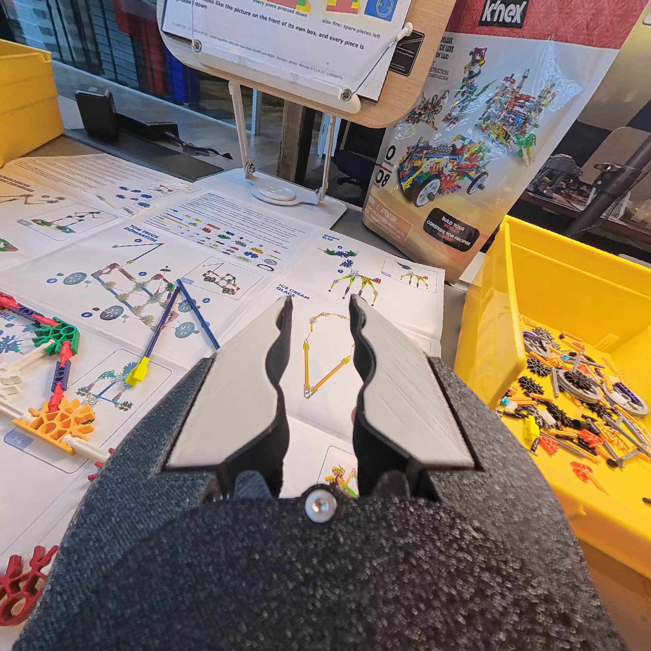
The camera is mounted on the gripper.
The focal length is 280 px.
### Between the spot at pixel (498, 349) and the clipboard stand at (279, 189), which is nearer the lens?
The spot at pixel (498, 349) is in front.

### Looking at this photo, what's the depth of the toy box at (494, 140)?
It's 31.1 cm away.

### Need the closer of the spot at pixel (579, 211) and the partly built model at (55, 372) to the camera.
The partly built model at (55, 372) is closest.

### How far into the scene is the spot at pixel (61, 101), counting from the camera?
Approximately 57.5 cm.

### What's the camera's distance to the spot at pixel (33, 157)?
It's about 36.8 cm away.

